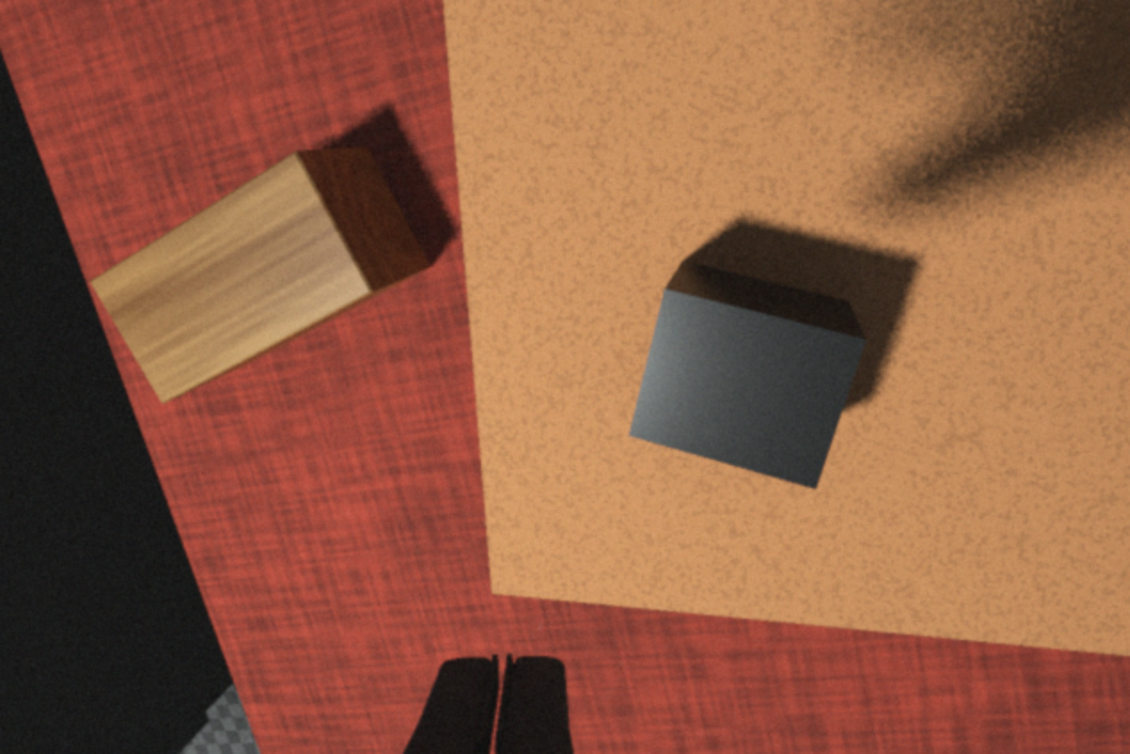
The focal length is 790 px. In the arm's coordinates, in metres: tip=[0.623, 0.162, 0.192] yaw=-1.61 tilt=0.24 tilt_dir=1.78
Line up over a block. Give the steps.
Block: pixel (747, 373)
Spot straight below the gripper: (656, 354)
Offset right in the image: about 0.026 m
Offset up in the image: about 0.008 m, after correcting for the viewing angle (in raw pixels, the point is below the landing spot)
Image right, in the arm's axes = (cos(yaw), sin(yaw)) = (cos(-1.61), sin(-1.61)) = (-0.039, -0.999)
Image up, in the arm's axes = (-sin(yaw), cos(yaw)) = (0.999, -0.039)
Move = offset right * image right + offset up * image up = 0.026 * (-0.039, -0.999) + 0.008 * (0.999, -0.039) = (0.007, -0.026) m
Goal = tip + move = (0.623, 0.162) + (0.007, -0.026) = (0.630, 0.136) m
Distance to move = sqrt(0.007^2 + (-0.026)^2) = 0.027 m
Already lined up (within 0.02 m)? 0.027 >= 0.02, so no
